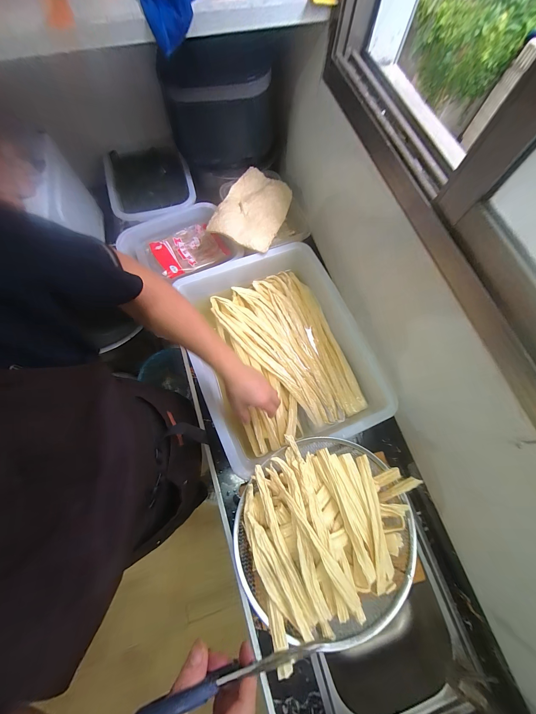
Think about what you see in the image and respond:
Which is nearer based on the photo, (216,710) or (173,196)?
(216,710)

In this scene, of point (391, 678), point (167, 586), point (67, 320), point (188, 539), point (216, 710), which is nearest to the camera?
point (216, 710)

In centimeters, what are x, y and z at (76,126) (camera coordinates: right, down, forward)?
(-54.2, -65.0, 73.7)

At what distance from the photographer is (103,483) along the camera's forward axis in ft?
0.828

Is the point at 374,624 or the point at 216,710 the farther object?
the point at 374,624

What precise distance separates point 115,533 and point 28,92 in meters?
1.049

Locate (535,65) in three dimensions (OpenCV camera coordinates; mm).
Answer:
(237, -256, 234)

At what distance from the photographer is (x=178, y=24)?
0.375m

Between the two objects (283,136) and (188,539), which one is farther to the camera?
(188,539)

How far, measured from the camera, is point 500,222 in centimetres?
31.8

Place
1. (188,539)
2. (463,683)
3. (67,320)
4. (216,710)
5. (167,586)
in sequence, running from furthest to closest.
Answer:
(188,539) → (167,586) → (463,683) → (67,320) → (216,710)

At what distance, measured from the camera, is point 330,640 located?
356 mm

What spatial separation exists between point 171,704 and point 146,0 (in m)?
0.783

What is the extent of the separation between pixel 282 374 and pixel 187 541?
1.136 metres

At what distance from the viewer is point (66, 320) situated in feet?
1.109

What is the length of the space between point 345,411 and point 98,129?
3.421 feet

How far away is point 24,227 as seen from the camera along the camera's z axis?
10.03 inches

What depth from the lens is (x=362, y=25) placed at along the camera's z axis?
0.431m

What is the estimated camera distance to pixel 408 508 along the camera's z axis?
41.1cm

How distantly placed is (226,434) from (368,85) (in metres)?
0.689

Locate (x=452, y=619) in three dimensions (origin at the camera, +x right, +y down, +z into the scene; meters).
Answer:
(0.431, 0.617, 0.556)

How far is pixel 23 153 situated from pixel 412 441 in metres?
0.955

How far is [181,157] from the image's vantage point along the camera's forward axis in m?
0.694
